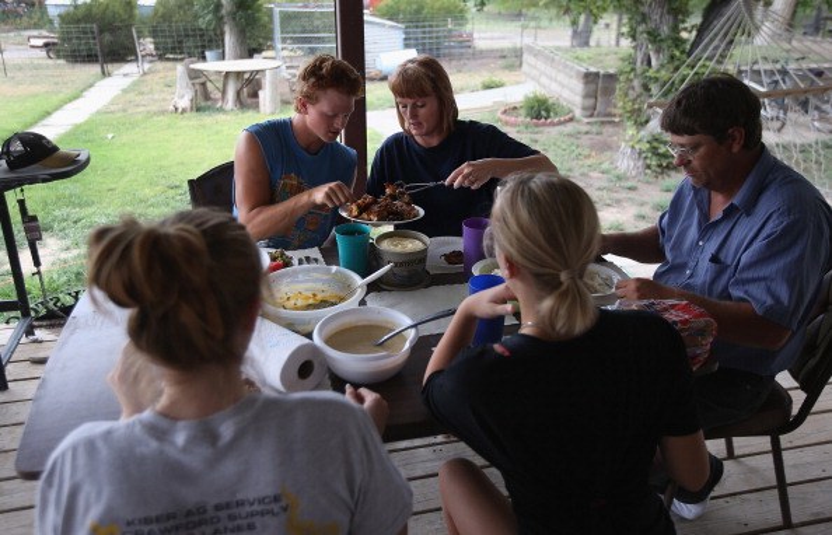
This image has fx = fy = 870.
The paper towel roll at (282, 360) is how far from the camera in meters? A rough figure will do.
2.0
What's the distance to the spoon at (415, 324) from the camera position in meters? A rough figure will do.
2.3
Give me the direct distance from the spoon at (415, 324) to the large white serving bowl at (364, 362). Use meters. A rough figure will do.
0.2
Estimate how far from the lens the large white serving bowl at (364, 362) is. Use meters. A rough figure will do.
2.1
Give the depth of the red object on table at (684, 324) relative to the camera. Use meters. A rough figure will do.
2.2
